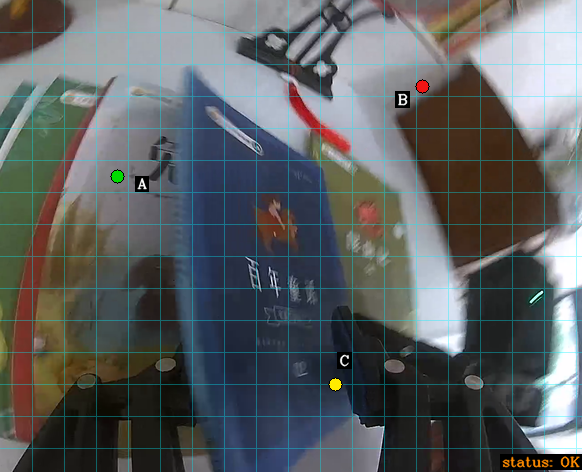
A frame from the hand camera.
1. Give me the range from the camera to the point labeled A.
4.8 inches
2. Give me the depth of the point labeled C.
6.3 inches
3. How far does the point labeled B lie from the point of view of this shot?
19.5 inches
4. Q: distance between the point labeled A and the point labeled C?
7.1 inches
